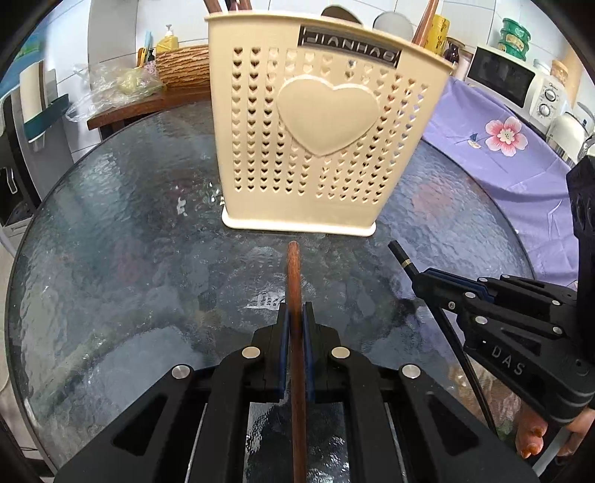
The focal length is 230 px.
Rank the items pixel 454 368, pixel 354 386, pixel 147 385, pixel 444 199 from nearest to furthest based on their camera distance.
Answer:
1. pixel 354 386
2. pixel 147 385
3. pixel 454 368
4. pixel 444 199

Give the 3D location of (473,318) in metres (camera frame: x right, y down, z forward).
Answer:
(0.090, 0.035, 0.086)

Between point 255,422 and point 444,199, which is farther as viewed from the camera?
point 444,199

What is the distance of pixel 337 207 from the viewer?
171mm

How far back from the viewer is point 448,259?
7.77 inches

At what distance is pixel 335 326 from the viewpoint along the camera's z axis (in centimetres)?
14.3

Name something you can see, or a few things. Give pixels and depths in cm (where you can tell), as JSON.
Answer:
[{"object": "cream utensil holder", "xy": [315, 148], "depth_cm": 12.9}, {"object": "white microwave", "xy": [521, 86]}, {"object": "woven basket", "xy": [182, 67]}, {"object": "brown chopstick", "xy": [293, 275]}, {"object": "round textured glass table", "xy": [111, 241]}, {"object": "purple flowered cloth", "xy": [521, 156]}]

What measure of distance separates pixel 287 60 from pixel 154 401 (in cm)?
15.1

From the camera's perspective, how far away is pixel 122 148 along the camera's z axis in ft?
0.85

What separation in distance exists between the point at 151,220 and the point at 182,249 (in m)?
0.05

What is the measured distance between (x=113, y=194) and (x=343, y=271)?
0.844 feet

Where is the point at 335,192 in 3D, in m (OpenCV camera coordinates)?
(0.028, -0.041, 0.159)

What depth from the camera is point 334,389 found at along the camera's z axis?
0.06 meters

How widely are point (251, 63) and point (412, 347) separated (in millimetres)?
202

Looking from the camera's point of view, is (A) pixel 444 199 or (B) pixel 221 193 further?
(A) pixel 444 199

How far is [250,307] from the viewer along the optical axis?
0.471 feet

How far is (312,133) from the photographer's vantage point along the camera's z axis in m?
0.12

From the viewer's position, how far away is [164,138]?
0.28 metres
